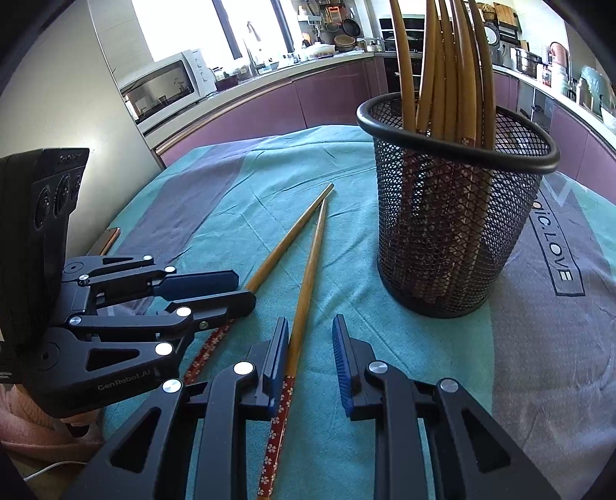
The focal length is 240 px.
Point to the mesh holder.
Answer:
(454,231)

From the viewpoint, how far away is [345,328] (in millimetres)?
102

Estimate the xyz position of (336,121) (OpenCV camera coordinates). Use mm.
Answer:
(158, -872, 1231)

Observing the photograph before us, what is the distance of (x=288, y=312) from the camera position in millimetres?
133

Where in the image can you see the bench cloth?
(560, 265)

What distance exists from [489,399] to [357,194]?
0.170 m

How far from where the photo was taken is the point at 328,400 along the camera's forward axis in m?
0.098

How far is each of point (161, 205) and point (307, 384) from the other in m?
0.299

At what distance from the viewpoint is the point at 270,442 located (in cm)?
8.6

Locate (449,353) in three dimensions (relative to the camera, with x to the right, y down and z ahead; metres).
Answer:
(0.068, 0.043, 0.096)

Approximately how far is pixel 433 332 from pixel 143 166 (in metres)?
0.569

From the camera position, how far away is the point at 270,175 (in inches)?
9.26

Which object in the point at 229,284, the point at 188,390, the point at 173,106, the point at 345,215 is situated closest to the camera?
the point at 188,390

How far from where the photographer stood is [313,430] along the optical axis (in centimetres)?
9.0

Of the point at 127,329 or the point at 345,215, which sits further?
the point at 345,215

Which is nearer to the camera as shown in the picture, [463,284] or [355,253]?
[463,284]

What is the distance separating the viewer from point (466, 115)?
74 mm

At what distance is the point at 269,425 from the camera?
0.095 meters

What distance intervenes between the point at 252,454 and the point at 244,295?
0.088 meters
